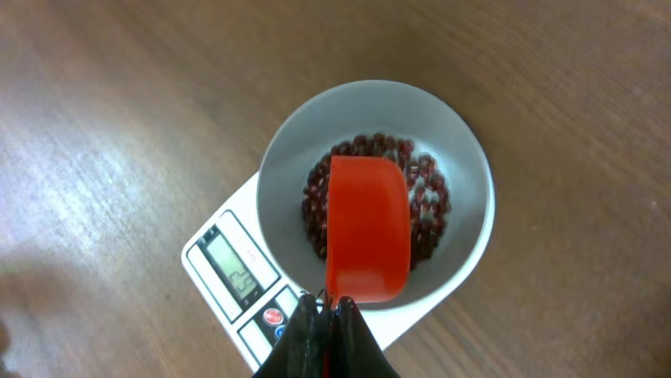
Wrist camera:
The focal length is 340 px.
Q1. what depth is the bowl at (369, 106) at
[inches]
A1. 7.9 inches, roughly.

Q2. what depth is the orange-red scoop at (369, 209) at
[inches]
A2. 4.3 inches, roughly.

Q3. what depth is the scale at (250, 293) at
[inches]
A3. 9.8 inches, roughly.

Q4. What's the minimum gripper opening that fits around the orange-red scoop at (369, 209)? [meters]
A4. Just about 0.026 meters.

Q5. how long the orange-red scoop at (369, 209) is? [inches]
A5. I'd put the orange-red scoop at (369, 209) at 1.9 inches.

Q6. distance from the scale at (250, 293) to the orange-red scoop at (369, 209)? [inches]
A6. The distance is about 6.8 inches.

